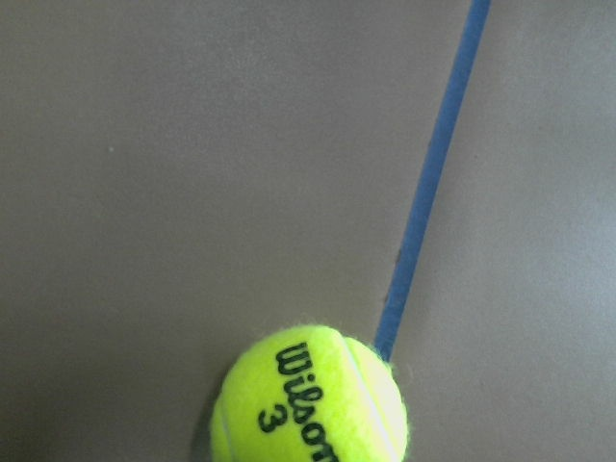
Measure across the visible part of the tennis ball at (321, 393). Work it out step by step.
Physical span: about 6.1 cm
Edge pixels: (220, 393), (399, 393)
Span in the image = 399 - 220 = 179 px
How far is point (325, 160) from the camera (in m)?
0.198
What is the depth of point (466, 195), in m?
0.218
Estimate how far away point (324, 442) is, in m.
0.130
